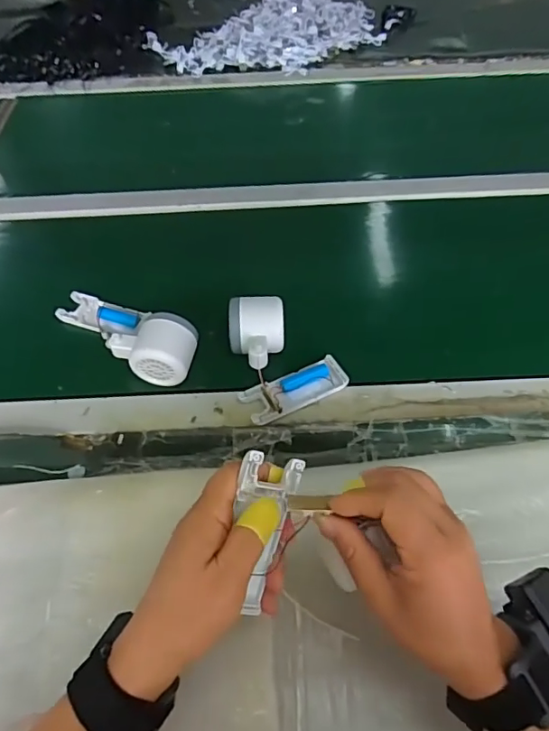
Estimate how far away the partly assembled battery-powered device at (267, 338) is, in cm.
50.7
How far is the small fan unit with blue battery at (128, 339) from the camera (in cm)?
54.7
